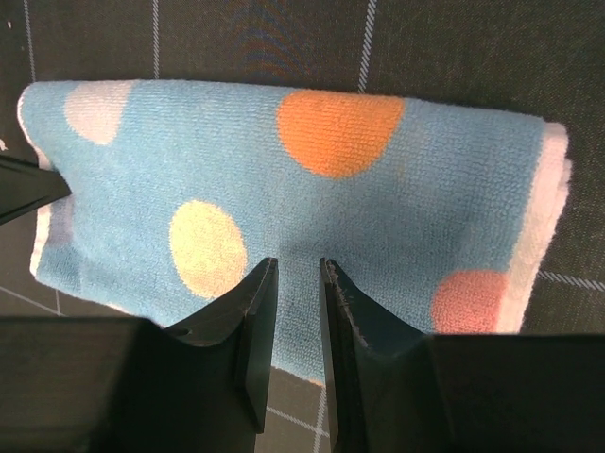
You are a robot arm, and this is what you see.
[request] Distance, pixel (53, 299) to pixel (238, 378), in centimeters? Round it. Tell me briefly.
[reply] Approximately 27 cm.
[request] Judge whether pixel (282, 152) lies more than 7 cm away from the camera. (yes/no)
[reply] Yes
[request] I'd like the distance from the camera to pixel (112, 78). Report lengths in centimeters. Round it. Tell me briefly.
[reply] It's roughly 20 cm from the lens.
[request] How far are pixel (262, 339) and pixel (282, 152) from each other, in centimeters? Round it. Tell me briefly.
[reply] I get 8 cm.
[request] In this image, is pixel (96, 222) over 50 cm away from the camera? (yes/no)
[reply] No
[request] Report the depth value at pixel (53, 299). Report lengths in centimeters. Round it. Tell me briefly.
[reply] Close to 27 cm.
